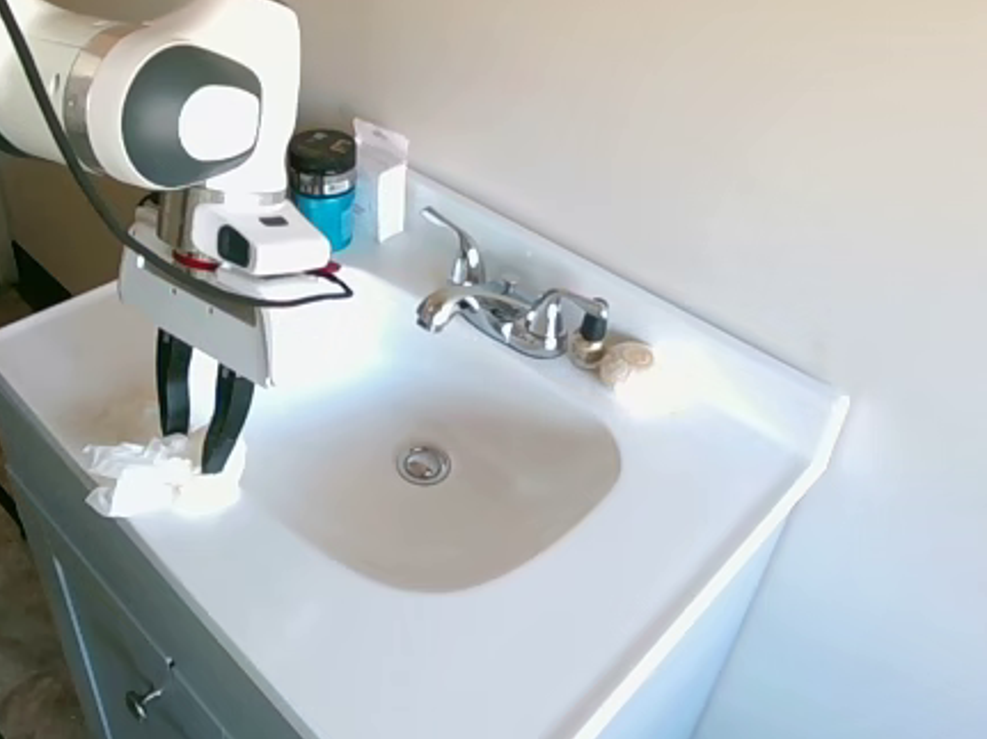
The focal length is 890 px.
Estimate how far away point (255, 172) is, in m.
0.599
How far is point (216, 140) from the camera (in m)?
0.529
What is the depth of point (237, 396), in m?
0.639
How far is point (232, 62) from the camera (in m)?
0.537
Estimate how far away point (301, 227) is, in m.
0.614
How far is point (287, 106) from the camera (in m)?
0.601
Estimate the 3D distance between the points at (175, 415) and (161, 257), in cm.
12.8
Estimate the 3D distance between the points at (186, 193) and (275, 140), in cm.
6.9
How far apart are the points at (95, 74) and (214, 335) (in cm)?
20.7
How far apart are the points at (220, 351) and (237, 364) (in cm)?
1.9
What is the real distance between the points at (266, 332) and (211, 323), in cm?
6.7
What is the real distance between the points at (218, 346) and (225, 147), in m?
0.158
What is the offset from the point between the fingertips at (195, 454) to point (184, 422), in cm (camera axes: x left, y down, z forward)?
1.3, -2.2, 1.9
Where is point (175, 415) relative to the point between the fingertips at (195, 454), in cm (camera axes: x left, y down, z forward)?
1.8, -2.9, 1.0
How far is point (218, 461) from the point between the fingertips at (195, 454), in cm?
4.1
